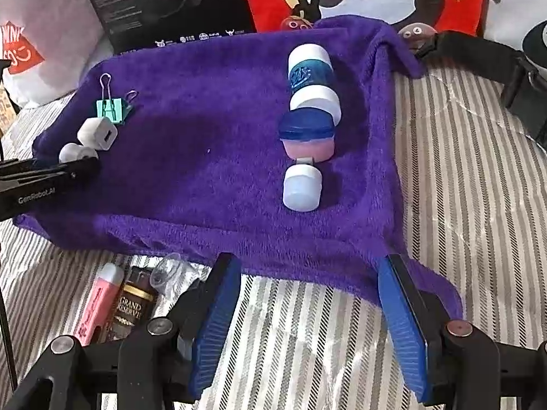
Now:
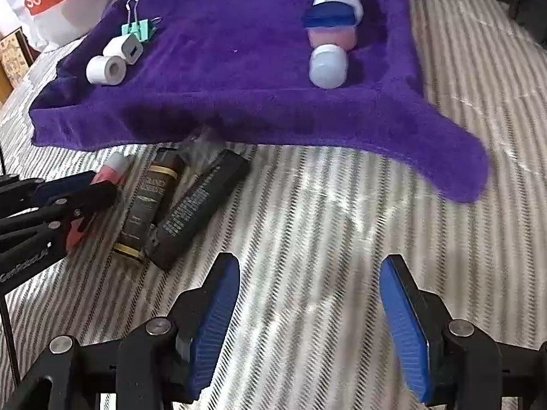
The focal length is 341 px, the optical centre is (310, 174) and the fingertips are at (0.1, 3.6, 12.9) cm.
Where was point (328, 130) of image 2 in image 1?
[300, 267]
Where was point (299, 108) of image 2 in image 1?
[269, 247]
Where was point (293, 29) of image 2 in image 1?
[270, 127]
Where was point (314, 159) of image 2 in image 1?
[286, 293]
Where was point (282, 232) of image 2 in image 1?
[254, 369]
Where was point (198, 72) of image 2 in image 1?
[172, 174]
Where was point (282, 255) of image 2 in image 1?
[255, 391]
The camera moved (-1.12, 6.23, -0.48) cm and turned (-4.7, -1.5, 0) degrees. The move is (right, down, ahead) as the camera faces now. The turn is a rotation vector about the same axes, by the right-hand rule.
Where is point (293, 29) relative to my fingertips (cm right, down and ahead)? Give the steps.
Same point in image 1: (270, 127)
Lens distortion: too large to triangulate
Depth by eye ≈ 26.7 cm
Right of the camera ≈ -1.4 cm
Down from the camera ≈ -12.2 cm
Offset = (right, down, depth) − fingertips = (-1.4, -12.2, 26.7) − (0.1, 3.6, 12.9) = (-1.5, -15.8, 13.8) cm
Would the fingertips close on that exact spot? no
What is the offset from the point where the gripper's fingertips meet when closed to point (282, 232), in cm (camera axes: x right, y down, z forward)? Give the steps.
Same point in image 1: (254, 369)
Lens distortion: too large to triangulate
Depth by eye ≈ 17.5 cm
Right of the camera = (x − centre x) × depth / focal length = (282 − 310) × 17.5 / 341 = -1.4 cm
Down from the camera = (y − centre y) × depth / focal length = (232 − 174) × 17.5 / 341 = 3.0 cm
Offset = (right, down, depth) − fingertips = (-1.4, 3.0, 17.5) − (0.1, 3.6, 12.9) = (-1.5, -0.6, 4.6) cm
Would the fingertips close on that exact spot? no
